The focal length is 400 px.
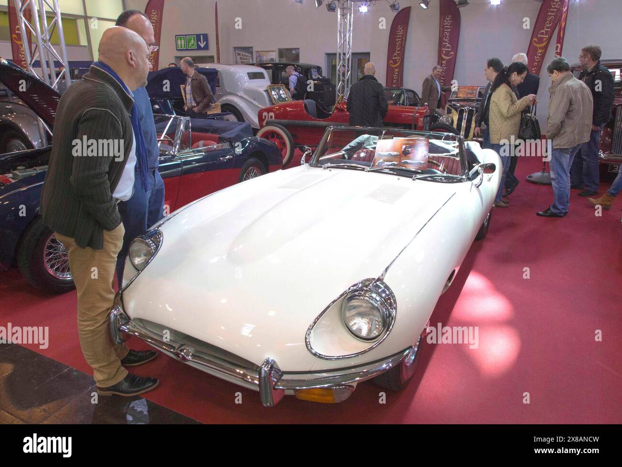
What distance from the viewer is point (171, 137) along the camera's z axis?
381 cm

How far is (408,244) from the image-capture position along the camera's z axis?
1975mm

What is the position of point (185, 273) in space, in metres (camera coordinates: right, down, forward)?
(-0.60, 0.19, 1.91)

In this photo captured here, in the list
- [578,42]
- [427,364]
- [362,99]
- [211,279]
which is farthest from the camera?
[578,42]

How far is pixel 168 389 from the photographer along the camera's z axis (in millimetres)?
2090

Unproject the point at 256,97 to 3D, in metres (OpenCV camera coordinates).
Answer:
(-1.24, -3.07, 9.05)

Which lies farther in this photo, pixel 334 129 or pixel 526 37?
pixel 526 37

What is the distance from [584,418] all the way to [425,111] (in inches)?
227

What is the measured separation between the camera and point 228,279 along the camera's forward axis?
6.01 feet

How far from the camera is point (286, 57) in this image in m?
14.9

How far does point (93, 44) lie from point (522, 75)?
17.8 m

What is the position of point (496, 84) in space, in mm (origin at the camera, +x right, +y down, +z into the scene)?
(2074, -1661, 4476)

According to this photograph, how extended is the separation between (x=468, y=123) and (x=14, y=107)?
7.38m

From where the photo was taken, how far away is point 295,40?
14.4 m

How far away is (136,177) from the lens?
2.16 m

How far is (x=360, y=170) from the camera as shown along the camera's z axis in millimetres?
3066

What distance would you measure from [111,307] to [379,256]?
51.6 inches

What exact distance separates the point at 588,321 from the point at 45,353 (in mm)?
3465

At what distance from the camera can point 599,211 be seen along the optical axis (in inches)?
187

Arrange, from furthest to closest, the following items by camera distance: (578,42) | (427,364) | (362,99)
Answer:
1. (578,42)
2. (362,99)
3. (427,364)

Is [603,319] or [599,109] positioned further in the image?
[599,109]

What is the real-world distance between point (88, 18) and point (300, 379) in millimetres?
19454

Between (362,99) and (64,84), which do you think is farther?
(64,84)
